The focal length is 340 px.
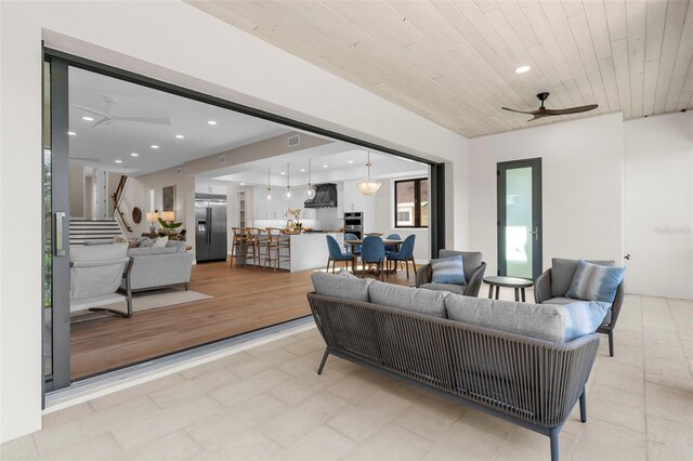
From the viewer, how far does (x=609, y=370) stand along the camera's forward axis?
104 inches

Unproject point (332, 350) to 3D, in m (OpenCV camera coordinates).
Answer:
(-0.10, 0.90, 2.56)

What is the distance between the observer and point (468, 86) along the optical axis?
4.04 m

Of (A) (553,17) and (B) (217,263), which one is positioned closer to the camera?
(A) (553,17)

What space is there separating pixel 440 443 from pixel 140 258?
511 centimetres

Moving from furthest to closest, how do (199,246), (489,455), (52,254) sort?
(199,246), (52,254), (489,455)

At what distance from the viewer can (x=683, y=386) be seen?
238 cm

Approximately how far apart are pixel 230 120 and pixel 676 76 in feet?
19.9

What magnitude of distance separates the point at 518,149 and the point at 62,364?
657 centimetres

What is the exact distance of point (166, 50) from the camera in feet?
7.82

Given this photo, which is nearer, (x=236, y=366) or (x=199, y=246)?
(x=236, y=366)

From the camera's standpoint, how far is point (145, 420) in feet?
6.50

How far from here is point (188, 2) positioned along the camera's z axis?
2.49 m

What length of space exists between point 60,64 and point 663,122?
733 cm

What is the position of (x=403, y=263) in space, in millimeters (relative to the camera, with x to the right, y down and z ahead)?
(1600, 929, 9602)

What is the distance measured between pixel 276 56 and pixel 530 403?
3208 mm

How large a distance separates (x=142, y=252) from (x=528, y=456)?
5.65m

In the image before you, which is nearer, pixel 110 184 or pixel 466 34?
pixel 466 34

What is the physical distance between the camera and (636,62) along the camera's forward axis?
347 cm

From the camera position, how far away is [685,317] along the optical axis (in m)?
4.10

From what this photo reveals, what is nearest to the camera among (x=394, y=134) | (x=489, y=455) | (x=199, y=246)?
(x=489, y=455)

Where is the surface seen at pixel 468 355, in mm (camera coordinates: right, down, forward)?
(640, 657, 1793)

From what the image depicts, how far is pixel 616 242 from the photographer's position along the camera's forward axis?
5.16 metres
